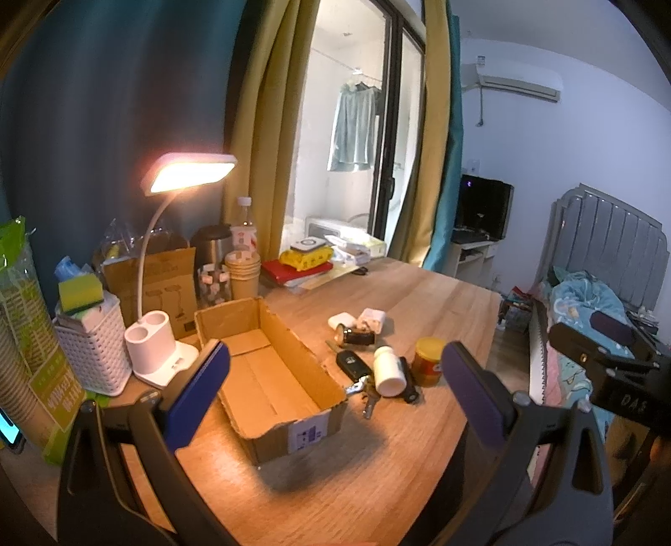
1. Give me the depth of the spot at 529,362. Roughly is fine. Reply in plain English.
By my estimate, the spot at 529,362 is 1.3m from the camera.
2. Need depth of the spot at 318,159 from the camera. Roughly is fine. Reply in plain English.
By my estimate, the spot at 318,159 is 2.6m from the camera.
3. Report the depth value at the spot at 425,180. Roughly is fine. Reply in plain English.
The spot at 425,180 sits 1.2m from the camera.
